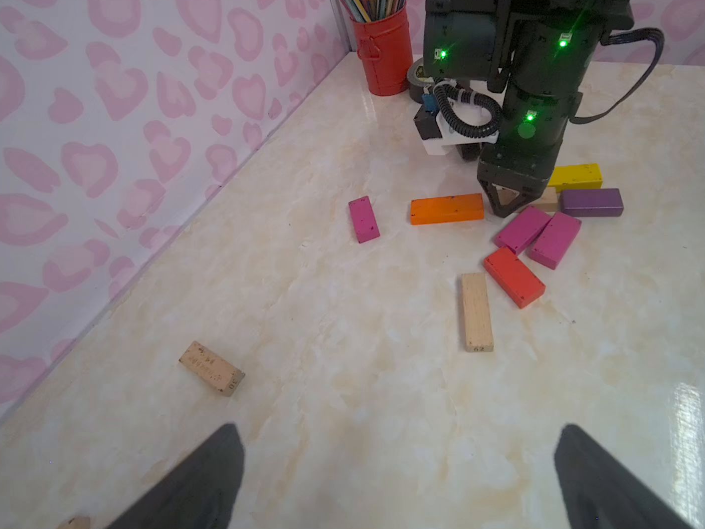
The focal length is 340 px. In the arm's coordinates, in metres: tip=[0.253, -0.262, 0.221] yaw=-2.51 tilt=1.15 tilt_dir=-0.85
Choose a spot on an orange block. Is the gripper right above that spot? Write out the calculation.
Orange block: pixel (523, 286)
Where the gripper would land: (455, 498)
Gap right in the picture ≈ 0.086 m
Gap up in the picture ≈ 0.160 m
Picture right, in the arm's axes = (cos(yaw), sin(yaw)) = (cos(-2.51), sin(-2.51)) = (-0.807, -0.590)
Picture up, in the arm's axes = (-sin(yaw), cos(yaw)) = (0.590, -0.807)
Move = gap right * picture right + gap up * picture up = 0.086 * (-0.807, -0.590) + 0.160 * (0.590, -0.807) = (0.025, -0.180) m
New position = tip + move = (0.253, -0.262) + (0.025, -0.180) = (0.278, -0.442) m
Length of the move = sqrt(0.025^2 + (-0.180)^2) = 0.182 m
Lined up (within 0.02 m)? 0.182 >= 0.02, so no
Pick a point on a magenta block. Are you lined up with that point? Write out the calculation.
Magenta block: pixel (560, 232)
Where the gripper would land: (455, 498)
Gap right in the picture ≈ 0.136 m
Gap up in the picture ≈ 0.215 m
Picture right, in the arm's axes = (cos(yaw), sin(yaw)) = (cos(-2.51), sin(-2.51)) = (-0.807, -0.590)
Picture up, in the arm's axes = (-sin(yaw), cos(yaw)) = (0.590, -0.807)
Move = gap right * picture right + gap up * picture up = 0.136 * (-0.807, -0.590) + 0.215 * (0.590, -0.807) = (0.017, -0.254) m
New position = tip + move = (0.253, -0.262) + (0.017, -0.254) = (0.270, -0.516) m
Length of the move = sqrt(0.017^2 + (-0.254)^2) = 0.255 m
Lined up (within 0.02 m)? 0.255 >= 0.02, so no
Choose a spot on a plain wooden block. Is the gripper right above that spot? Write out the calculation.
Plain wooden block: pixel (480, 343)
Where the gripper would land: (455, 498)
Gap right in the picture ≈ 0.036 m
Gap up in the picture ≈ 0.110 m
Picture right, in the arm's axes = (cos(yaw), sin(yaw)) = (cos(-2.51), sin(-2.51)) = (-0.807, -0.590)
Picture up, in the arm's axes = (-sin(yaw), cos(yaw)) = (0.590, -0.807)
Move = gap right * picture right + gap up * picture up = 0.036 * (-0.807, -0.590) + 0.110 * (0.590, -0.807) = (0.036, -0.110) m
New position = tip + move = (0.253, -0.262) + (0.036, -0.110) = (0.289, -0.372) m
Length of the move = sqrt(0.036^2 + (-0.110)^2) = 0.116 m
Lined up (within 0.02 m)? 0.116 >= 0.02, so no
